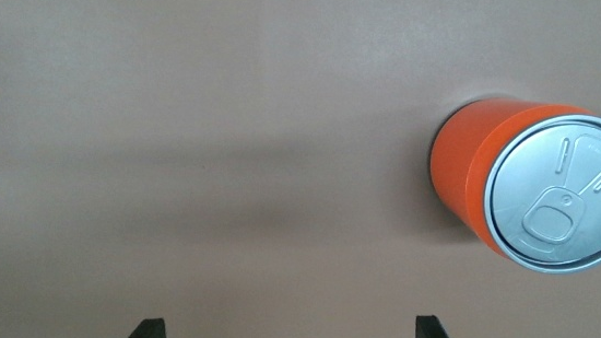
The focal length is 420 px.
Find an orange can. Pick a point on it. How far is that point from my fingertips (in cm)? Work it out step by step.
Where the fingertips would meet: at (291, 323), depth ≈ 16.4 cm
Orange can: at (549, 183), depth ≈ 43.1 cm
Ahead = object depth − fingertip depth = 43.1 − 16.4 = 26.7 cm
Right of the fingertips ≈ 24.6 cm
Down from the fingertips ≈ -4.5 cm
Straight-line distance = √(ahead² + right² + down²) = √(26.7² + 24.6² + (-4.5)²) = 36.6 cm
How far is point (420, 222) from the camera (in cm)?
64.8
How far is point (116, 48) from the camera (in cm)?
60.9
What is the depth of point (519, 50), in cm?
59.1
